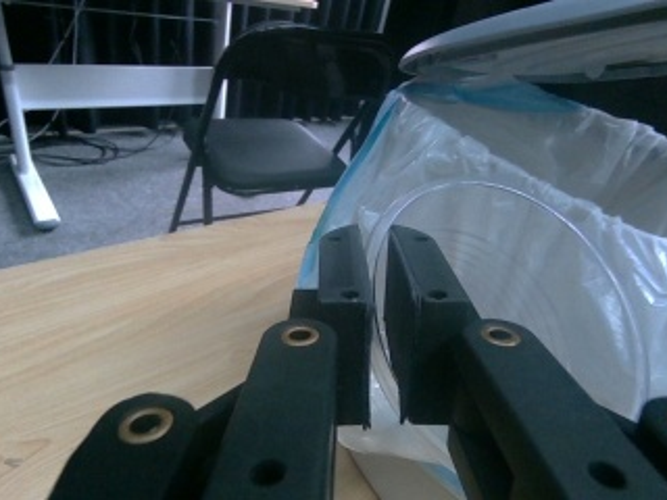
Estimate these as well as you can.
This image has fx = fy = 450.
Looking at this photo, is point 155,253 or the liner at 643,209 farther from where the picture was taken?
Point 155,253.
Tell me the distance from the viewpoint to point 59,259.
0.426 m.
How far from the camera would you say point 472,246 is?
0.180 m.
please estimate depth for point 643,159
0.279 m.
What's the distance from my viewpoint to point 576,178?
0.285 m.
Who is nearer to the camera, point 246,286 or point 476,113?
Point 476,113.
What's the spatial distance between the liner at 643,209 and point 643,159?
0.032 m.
